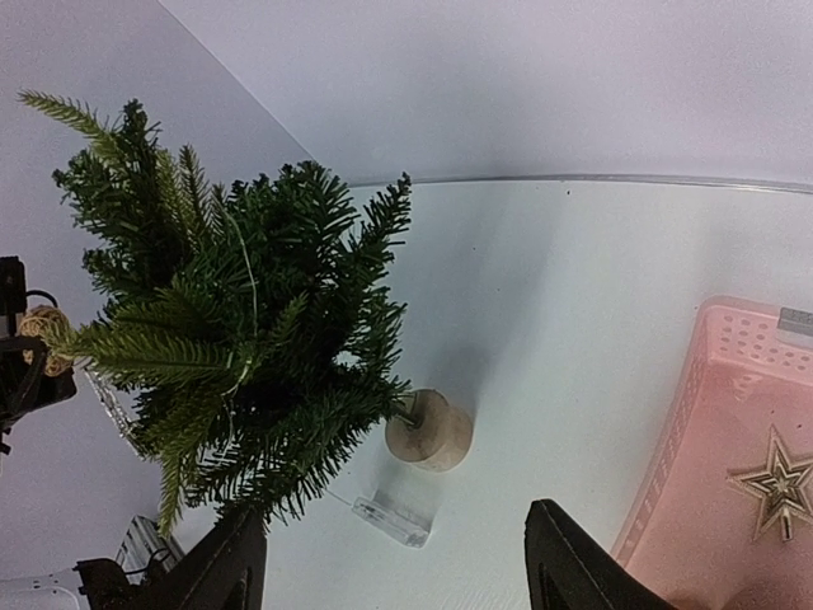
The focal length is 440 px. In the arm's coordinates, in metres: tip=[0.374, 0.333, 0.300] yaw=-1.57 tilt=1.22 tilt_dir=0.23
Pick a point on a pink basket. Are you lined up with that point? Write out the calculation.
Pink basket: pixel (687, 543)
Where the gripper would land if lowered vertically: (592, 564)
Offset right in the image ≈ 0.081 m
Offset up in the image ≈ -0.004 m
Image right, in the arm's axes = (cos(yaw), sin(yaw)) = (cos(-1.57), sin(-1.57)) = (0.001, -1.000)
Image up, in the arm's axes = (-sin(yaw), cos(yaw)) = (1.000, 0.001)
Move = offset right × image right + offset up × image up = 0.081 × (0.001, -1.000) + (-0.004) × (1.000, 0.001) = (-0.004, -0.081) m
Target = tip + move = (0.374, 0.333) + (-0.004, -0.081) = (0.370, 0.252) m
Length of the move = √((-0.004)² + (-0.081)²) = 0.081 m
Lined up (within 0.02 m)? 0.081 ≥ 0.02, so no
